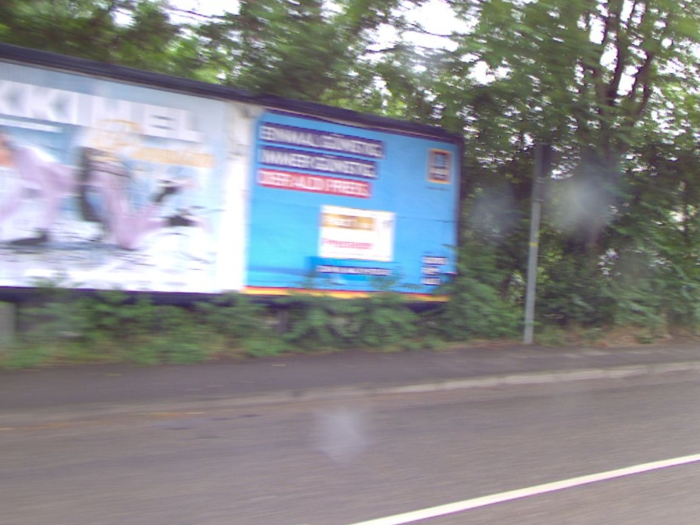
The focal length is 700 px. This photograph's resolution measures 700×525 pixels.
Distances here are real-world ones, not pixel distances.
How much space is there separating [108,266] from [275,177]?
253 cm

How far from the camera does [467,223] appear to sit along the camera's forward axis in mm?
13869

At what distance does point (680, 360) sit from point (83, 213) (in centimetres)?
914

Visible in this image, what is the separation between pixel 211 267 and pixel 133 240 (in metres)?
1.08

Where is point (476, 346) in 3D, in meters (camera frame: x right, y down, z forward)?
(2.00, 1.27, 10.99)

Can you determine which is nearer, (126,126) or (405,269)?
(126,126)

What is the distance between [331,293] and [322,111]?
2.55 metres

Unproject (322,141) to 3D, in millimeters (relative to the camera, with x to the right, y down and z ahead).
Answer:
(-402, -1695, 10203)

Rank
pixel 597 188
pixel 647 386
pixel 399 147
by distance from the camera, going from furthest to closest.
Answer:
1. pixel 597 188
2. pixel 399 147
3. pixel 647 386

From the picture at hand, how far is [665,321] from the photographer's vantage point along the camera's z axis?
45.6ft

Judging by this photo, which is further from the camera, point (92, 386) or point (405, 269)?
point (405, 269)

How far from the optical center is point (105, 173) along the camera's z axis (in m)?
8.71

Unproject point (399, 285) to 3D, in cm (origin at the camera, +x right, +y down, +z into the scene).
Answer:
(77, 33, 1075)

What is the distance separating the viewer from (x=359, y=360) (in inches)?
385

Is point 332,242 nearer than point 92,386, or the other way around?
point 92,386

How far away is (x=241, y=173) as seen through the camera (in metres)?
9.60

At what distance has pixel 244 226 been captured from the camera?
964 centimetres

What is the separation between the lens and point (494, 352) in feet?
34.9

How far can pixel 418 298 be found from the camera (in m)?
11.2

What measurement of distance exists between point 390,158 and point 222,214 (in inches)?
111

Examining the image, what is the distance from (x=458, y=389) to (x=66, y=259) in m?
5.08

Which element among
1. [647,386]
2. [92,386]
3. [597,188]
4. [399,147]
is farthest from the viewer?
[597,188]

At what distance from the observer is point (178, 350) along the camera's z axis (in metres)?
8.66
